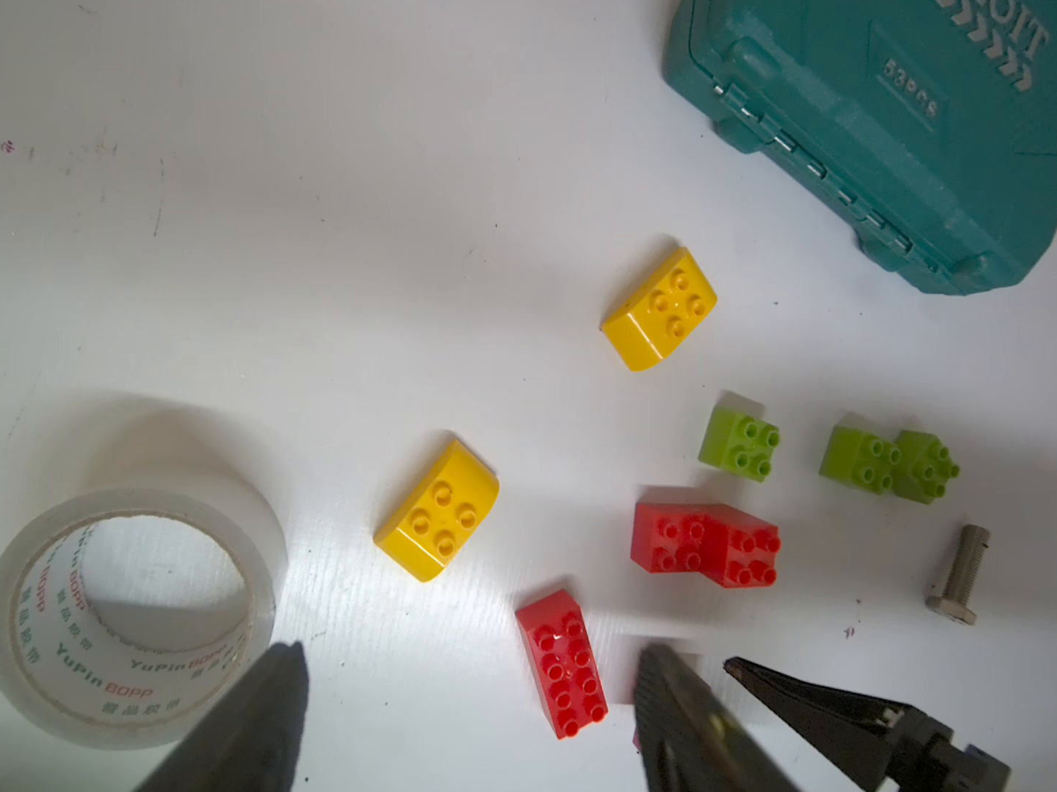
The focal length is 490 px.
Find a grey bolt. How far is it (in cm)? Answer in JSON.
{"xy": [951, 602], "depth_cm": 33.5}
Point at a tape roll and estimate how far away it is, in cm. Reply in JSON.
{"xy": [111, 693], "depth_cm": 19.0}
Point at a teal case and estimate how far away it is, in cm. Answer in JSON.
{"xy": [918, 80], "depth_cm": 23.9}
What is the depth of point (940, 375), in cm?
33.3
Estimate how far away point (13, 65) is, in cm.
19.2
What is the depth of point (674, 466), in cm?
28.5
